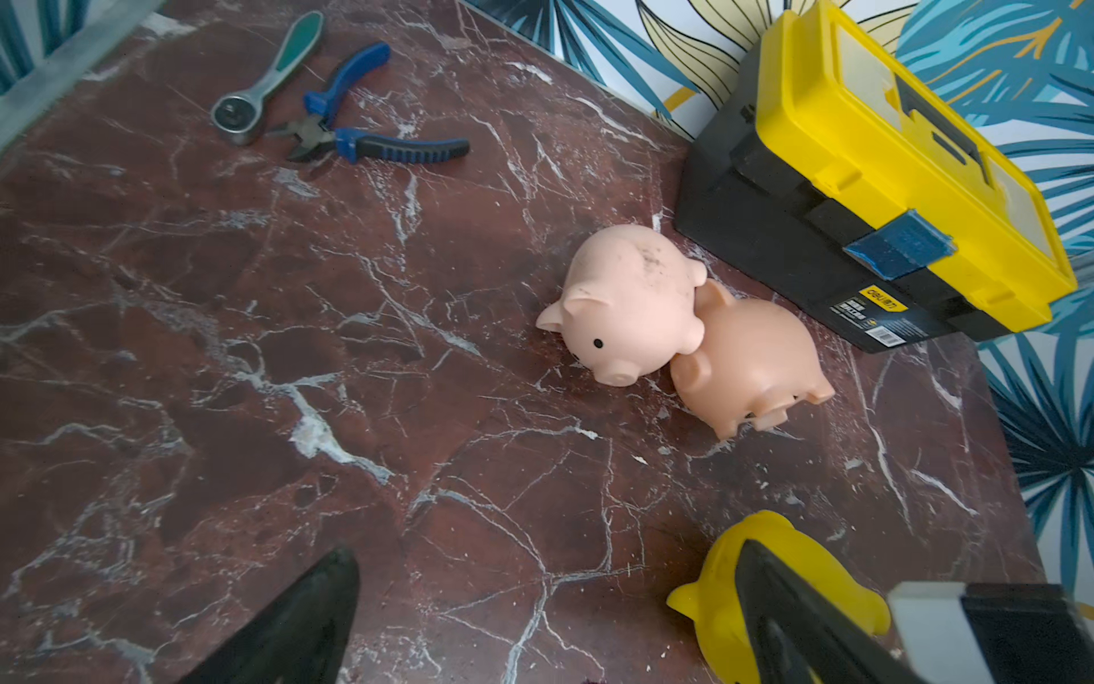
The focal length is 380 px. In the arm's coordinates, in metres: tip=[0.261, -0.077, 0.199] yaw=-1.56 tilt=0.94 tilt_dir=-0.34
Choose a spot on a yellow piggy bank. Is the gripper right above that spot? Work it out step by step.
Yellow piggy bank: pixel (704, 599)
Where the gripper would land: (424, 528)
Error right in the image ≈ 0.192 m
Error up in the image ≈ -0.045 m
Image right, in the arm's axes = (cos(yaw), sin(yaw)) = (cos(-1.56), sin(-1.56)) = (0.011, -1.000)
Image up, in the arm's axes = (-sin(yaw), cos(yaw)) = (1.000, 0.011)
Move = error right · image right + error up · image up = 0.192 · (0.011, -1.000) + (-0.045) · (1.000, 0.011) = (-0.043, -0.192) m
Target = tip + move = (0.261, -0.077) + (-0.043, -0.192) = (0.218, -0.269) m
Length of the move = √((-0.043)² + (-0.192)²) = 0.197 m
Lined up (within 0.02 m)? 0.197 ≥ 0.02, so no
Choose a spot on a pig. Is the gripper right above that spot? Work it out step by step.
Pig: pixel (624, 319)
Where the gripper would land: (424, 528)
Error right in the image ≈ 0.103 m
Error up in the image ≈ 0.122 m
Image right, in the arm's axes = (cos(yaw), sin(yaw)) = (cos(-1.56), sin(-1.56)) = (0.011, -1.000)
Image up, in the arm's axes = (-sin(yaw), cos(yaw)) = (1.000, 0.011)
Move = error right · image right + error up · image up = 0.103 · (0.011, -1.000) + 0.122 · (1.000, 0.011) = (0.123, -0.102) m
Target = tip + move = (0.261, -0.077) + (0.123, -0.102) = (0.384, -0.179) m
Length of the move = √(0.123² + (-0.102)²) = 0.160 m
Lined up (within 0.02 m)? 0.160 ≥ 0.02, so no
